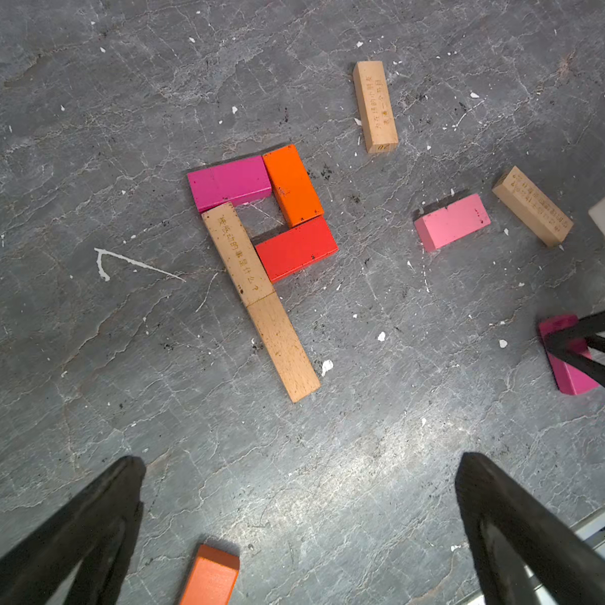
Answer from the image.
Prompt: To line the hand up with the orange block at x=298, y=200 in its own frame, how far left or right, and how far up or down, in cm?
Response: Move 0.3 cm left and 2.6 cm up.

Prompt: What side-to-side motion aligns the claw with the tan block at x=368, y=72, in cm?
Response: About 5.9 cm right, I think.

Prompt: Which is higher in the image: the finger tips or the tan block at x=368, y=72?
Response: The tan block at x=368, y=72 is higher in the image.

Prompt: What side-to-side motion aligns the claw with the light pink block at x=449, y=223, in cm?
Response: About 12.6 cm right, I think.

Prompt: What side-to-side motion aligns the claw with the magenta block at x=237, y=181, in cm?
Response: About 5.0 cm left, I think.

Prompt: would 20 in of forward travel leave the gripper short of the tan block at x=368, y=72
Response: No

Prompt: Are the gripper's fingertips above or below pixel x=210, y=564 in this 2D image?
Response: The gripper's fingertips appear above pixel x=210, y=564 in the 2D image.

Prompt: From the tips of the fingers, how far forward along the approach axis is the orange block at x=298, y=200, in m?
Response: 0.208 m in the pointing direction.

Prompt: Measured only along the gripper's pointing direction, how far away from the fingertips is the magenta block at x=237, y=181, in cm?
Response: 20.8 cm in the pointing direction.

